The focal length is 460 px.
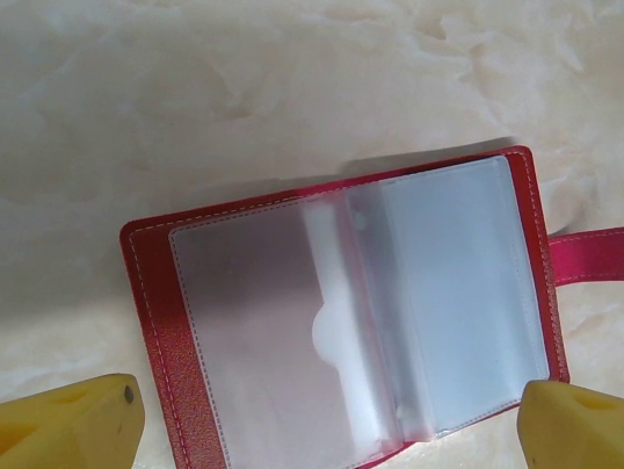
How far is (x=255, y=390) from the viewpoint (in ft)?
0.489

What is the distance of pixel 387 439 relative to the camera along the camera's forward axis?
6.43 inches

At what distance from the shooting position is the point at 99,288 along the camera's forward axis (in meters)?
0.148

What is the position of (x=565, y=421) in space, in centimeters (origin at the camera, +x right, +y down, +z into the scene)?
(4.3, 3.2, 7.6)

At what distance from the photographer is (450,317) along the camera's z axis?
169 mm

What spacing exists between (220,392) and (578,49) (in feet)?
0.674

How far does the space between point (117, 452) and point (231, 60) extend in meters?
0.125

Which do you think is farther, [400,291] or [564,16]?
[564,16]

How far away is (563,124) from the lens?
19.5 centimetres

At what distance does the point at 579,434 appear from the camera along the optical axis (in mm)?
72

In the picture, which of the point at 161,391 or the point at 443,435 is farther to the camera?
the point at 443,435

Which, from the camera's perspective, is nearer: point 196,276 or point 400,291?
point 196,276

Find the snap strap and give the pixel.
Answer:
[619, 255]

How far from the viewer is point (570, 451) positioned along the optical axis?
0.244 ft

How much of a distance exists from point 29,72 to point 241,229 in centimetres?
8.2

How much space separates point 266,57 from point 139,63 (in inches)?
1.67

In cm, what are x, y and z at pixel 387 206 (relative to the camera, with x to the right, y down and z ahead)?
(2.8, -1.0, 16.5)

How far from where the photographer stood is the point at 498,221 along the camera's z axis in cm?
17.5
